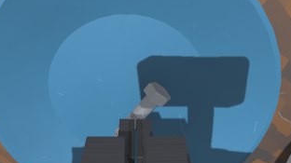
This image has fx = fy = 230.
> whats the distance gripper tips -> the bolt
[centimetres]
Around 2.0 centimeters.
